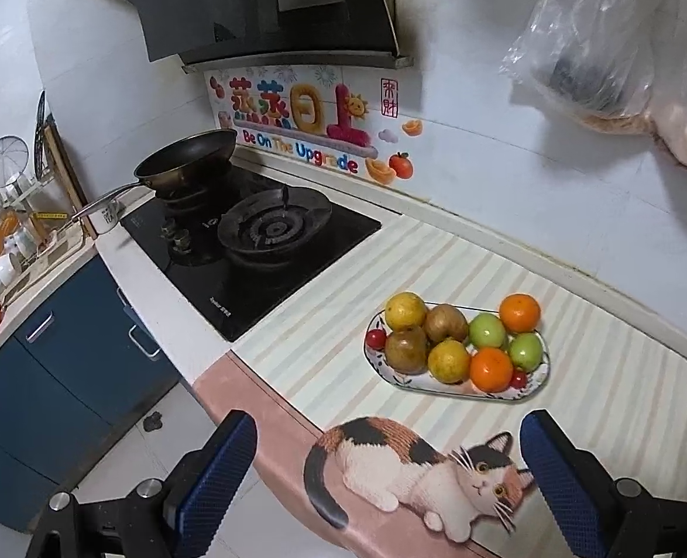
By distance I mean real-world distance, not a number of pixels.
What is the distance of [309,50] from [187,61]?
0.592m

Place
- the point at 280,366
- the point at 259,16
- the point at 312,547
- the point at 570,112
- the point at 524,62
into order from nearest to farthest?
the point at 524,62 < the point at 570,112 < the point at 280,366 < the point at 259,16 < the point at 312,547

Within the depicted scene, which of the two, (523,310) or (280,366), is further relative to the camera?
(280,366)

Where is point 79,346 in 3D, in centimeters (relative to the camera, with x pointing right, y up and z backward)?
(-92.5, -20.2, -97.8)

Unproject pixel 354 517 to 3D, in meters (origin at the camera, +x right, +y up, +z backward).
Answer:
(0.006, -0.284, -0.362)

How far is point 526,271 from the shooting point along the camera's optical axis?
0.633 meters

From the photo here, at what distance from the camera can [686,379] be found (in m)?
0.398

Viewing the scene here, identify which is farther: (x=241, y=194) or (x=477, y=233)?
(x=241, y=194)

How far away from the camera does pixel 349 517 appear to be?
363 millimetres

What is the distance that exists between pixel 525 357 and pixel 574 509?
1.407ft

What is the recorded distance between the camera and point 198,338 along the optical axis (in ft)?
1.953

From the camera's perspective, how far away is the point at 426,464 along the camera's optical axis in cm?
40.1

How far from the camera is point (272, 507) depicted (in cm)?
103.9

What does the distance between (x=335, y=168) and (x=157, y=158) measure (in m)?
0.569

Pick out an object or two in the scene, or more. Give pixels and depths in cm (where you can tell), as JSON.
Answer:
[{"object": "cat-shaped mat", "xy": [425, 469], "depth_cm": 39.6}, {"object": "oval patterned plate", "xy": [543, 376], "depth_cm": 44.0}, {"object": "pan", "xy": [185, 161]}, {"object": "gas hob", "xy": [248, 248], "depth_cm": 71.1}]

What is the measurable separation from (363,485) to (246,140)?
3.506ft

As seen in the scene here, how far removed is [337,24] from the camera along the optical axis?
50.7 centimetres

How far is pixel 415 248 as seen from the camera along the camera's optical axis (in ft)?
2.325
